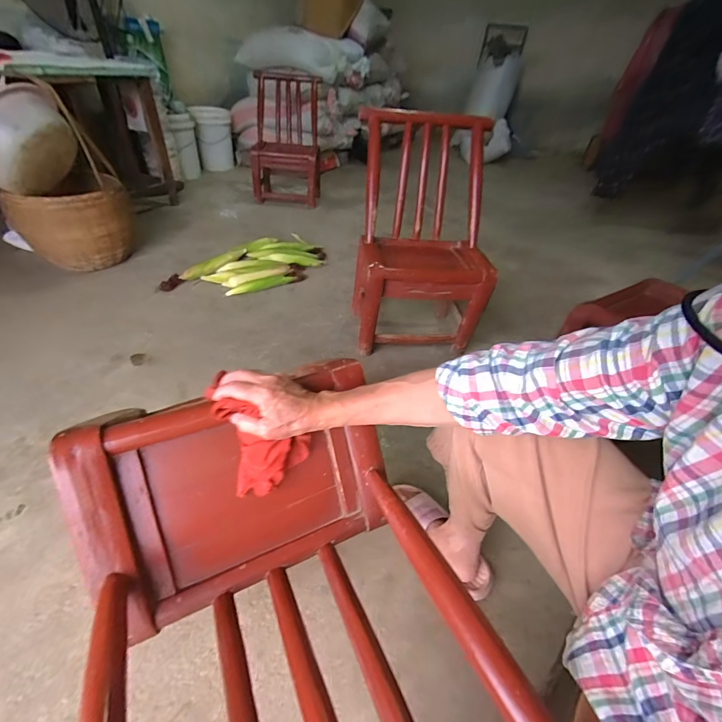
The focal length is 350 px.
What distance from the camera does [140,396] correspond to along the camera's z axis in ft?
3.060

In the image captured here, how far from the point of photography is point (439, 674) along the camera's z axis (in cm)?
57.0

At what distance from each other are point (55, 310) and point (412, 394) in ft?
4.894

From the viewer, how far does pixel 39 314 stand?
4.162ft

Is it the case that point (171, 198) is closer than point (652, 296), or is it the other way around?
point (652, 296)

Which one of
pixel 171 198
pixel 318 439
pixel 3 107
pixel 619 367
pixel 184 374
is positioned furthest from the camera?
pixel 171 198

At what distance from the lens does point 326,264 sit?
1.653 m

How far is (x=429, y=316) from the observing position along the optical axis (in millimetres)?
1359

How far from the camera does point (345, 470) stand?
0.519 metres

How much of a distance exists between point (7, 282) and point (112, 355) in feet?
2.929

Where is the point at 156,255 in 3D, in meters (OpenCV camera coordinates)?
(-0.962, -0.495, 1.638)

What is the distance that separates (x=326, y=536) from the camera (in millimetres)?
499

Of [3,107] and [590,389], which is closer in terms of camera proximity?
[590,389]

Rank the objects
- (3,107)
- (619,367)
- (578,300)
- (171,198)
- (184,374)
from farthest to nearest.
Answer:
(171,198)
(578,300)
(3,107)
(184,374)
(619,367)

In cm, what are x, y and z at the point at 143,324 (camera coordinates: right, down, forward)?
(-75.0, -12.5, 119.9)

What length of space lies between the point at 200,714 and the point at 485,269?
1.103 metres

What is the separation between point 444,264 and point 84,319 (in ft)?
4.148

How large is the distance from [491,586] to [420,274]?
0.754 meters

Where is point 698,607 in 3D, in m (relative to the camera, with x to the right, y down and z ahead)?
(0.231, 0.168, 0.238)

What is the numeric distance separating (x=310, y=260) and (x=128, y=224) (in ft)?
2.556

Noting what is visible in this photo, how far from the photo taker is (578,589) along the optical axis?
16.63 inches

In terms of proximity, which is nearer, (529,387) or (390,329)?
(529,387)

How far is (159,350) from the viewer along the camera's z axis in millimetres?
1078
